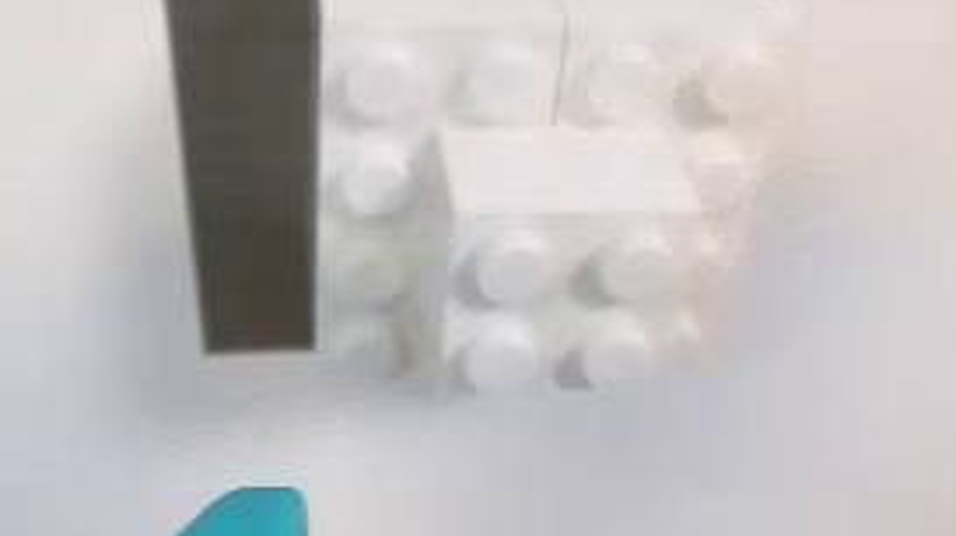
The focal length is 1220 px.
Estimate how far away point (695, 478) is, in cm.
13.0
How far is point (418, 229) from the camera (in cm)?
8.1
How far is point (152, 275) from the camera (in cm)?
10.8
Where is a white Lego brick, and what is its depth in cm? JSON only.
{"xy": [569, 229], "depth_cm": 7.5}
